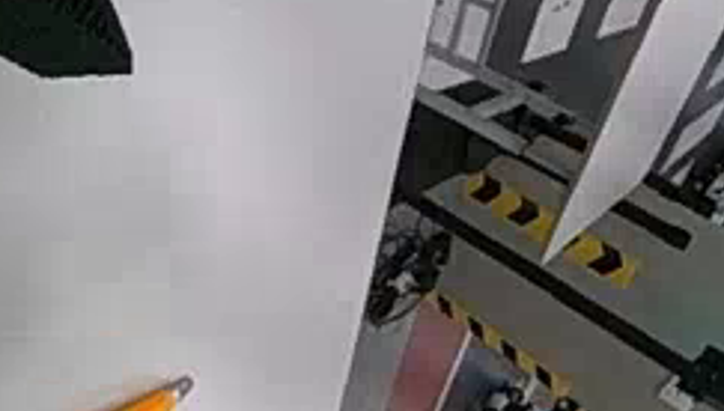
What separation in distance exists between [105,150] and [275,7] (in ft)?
0.45

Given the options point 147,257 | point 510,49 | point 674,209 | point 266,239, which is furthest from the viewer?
point 674,209

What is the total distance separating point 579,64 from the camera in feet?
10.30

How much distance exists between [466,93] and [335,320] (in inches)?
75.80

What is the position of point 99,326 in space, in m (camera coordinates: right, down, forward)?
(-0.176, 0.082, 0.431)

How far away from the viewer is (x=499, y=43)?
2392 mm

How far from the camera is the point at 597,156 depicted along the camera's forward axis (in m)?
1.23

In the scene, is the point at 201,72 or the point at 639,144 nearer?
the point at 201,72

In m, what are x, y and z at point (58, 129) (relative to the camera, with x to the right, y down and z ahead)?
(-0.156, -0.038, 0.338)

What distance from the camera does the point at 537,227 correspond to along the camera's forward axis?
8.668 feet

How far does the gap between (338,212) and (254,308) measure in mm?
114

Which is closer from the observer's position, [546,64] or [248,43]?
[248,43]

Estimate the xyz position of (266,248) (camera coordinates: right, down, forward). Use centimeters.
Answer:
(-7.9, 3.7, 53.7)

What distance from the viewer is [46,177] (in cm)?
34.6

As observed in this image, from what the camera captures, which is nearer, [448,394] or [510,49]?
[510,49]

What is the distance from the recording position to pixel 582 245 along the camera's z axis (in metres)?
2.55

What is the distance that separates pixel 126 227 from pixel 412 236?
89.61 inches

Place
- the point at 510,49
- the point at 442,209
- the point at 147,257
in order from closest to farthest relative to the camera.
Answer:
the point at 147,257 → the point at 442,209 → the point at 510,49

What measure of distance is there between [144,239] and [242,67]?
0.13 m

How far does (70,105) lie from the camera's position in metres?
0.34

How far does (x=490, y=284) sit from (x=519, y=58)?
3.169 ft

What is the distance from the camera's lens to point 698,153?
8.71 m

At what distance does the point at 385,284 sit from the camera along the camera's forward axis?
2.64 meters
